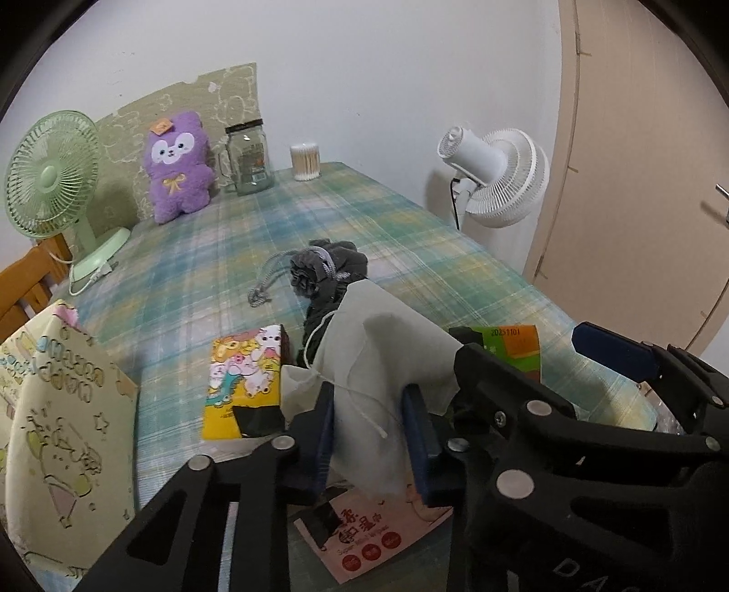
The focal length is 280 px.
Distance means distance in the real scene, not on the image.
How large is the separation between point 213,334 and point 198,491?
0.176 meters

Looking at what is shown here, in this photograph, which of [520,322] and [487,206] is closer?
[520,322]

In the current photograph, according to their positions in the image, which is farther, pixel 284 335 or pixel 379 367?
pixel 284 335

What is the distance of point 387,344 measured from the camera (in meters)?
0.114

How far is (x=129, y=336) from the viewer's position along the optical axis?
0.666ft

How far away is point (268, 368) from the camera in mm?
147

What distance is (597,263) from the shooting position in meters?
0.798

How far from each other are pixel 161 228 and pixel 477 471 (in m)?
0.562

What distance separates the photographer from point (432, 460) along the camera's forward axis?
0.070 meters

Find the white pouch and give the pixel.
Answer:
[377, 364]

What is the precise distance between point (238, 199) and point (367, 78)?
0.418 meters

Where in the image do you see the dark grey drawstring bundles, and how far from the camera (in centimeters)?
[328, 274], 20.7 centimeters

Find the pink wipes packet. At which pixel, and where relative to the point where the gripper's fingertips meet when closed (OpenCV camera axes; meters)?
(374,538), offset (0.003, 0.064, -0.032)

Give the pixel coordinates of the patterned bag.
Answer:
[59, 437]

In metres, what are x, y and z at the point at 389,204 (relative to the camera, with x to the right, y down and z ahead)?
(0.031, -0.160, 0.370)

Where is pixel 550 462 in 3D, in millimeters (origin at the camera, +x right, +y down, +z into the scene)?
(44, 35, 51)

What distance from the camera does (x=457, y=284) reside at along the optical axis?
0.238m

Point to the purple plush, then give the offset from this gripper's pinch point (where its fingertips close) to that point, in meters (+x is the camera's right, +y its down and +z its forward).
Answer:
[178, 173], offset (-0.341, -0.298, 0.242)

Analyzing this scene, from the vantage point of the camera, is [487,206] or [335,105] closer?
[335,105]

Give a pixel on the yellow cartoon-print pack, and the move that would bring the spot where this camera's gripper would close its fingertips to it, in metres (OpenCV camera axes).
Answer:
[242, 378], offset (-0.070, -0.002, 0.013)

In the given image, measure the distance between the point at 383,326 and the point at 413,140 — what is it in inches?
28.06

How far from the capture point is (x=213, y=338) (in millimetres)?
200

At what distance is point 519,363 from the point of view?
0.406 ft
